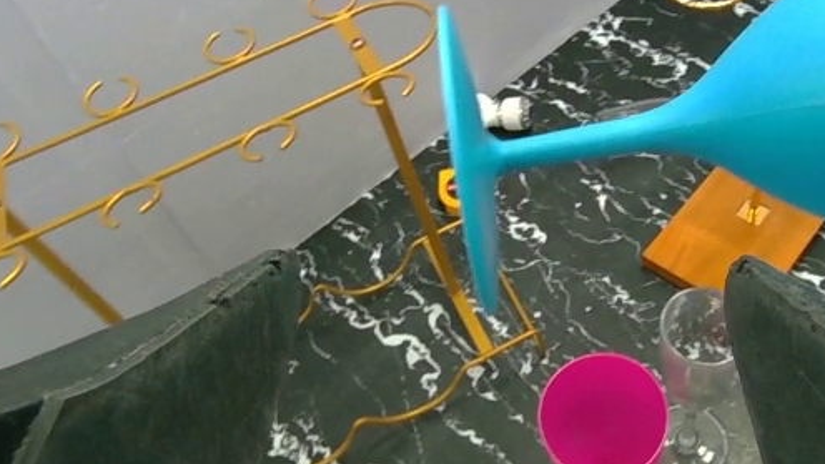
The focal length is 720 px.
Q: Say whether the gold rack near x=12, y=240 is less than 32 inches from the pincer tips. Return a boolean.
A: True
